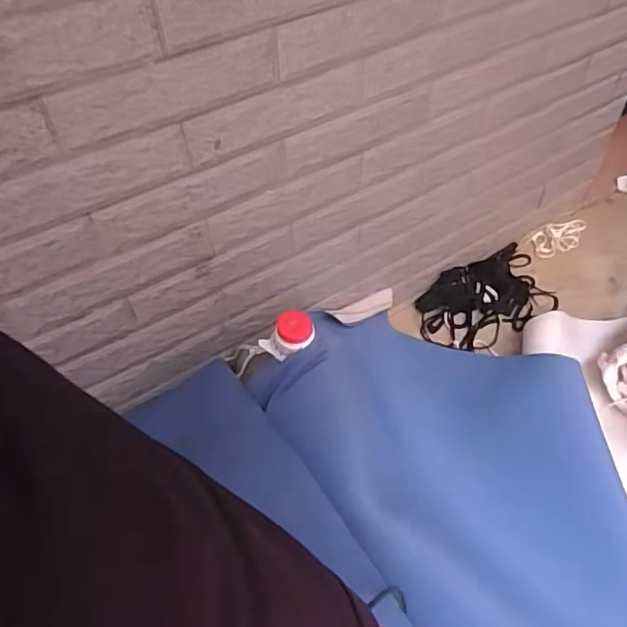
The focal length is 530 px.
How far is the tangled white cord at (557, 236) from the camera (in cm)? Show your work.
Edge pixels: (532, 245), (586, 226)
True size ≈ 13.3 cm
Size in pixels = √((586 − 532)² + (245 − 226)²) = 57 px
Distance = focal length × true size / size in pixels = 530 × 13.3 / 57 = 123.7 cm
